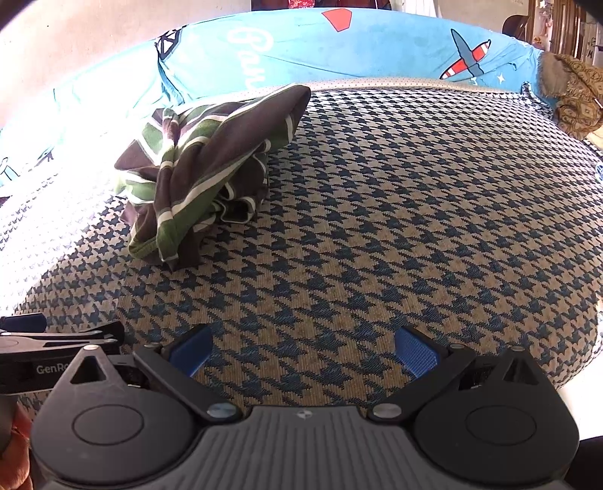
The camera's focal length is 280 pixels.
Would the houndstooth bed at (377, 226) be more than 56 centimetres from the camera in this shot? Reply YES or NO.
Answer: NO
I want to know how far the houndstooth bed at (377, 226) is from the surface at (90, 396). (in centimeters)
Answer: 22.0
Say whether the surface at (107, 94) sits closer to the lens than the surface at (90, 396) does. Reply YES or NO.
Answer: NO
What is the depth value of the surface at (86, 134)? (in centimeters)
Answer: 40.8
Which is closer to the camera if you compare the surface at (334, 245) and the surface at (259, 362)?
Answer: surface at (259, 362)
I want to know how far the surface at (334, 245) is from the surface at (107, 94). (in centimeters)
Answer: 54.4
